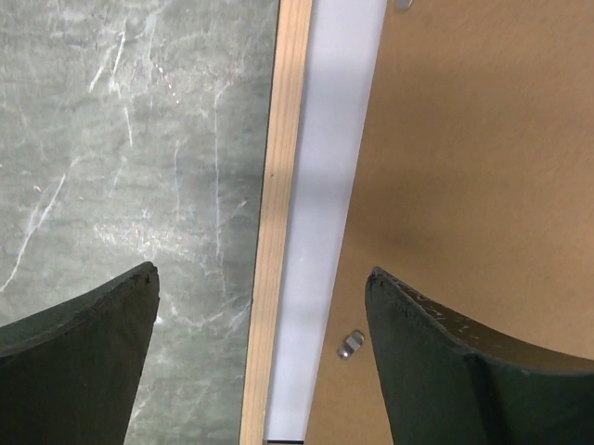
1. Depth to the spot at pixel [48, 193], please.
Estimated at 219mm.
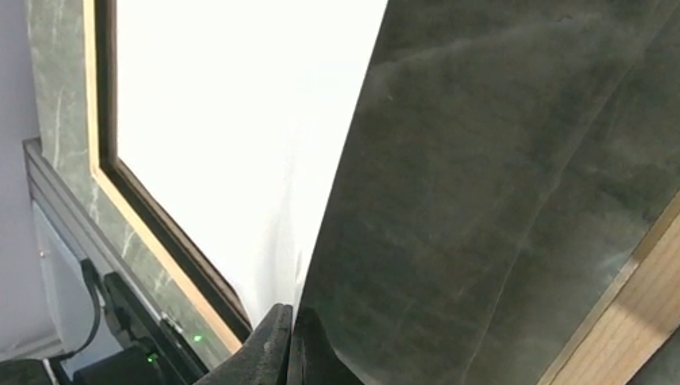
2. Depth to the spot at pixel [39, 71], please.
Estimated at 514mm.
